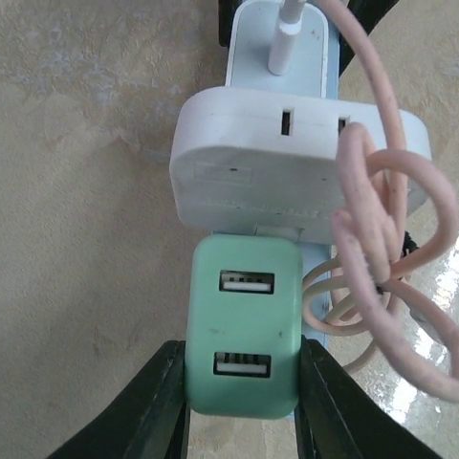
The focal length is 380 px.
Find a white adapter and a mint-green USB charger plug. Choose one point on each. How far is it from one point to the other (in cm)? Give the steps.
White adapter: at (253, 155), depth ≈ 8.1 cm
Mint-green USB charger plug: at (246, 295), depth ≈ 8.5 cm
Difference across the image ≈ 3.1 cm
Depth difference = 8.5 - 8.1 = 0.4 cm
Distance = √(difference across the image² + depth difference²) = √(3.1² + 0.4²) = 3.1 cm
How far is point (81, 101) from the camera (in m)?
0.172
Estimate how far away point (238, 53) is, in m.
0.104
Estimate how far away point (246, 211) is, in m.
0.103
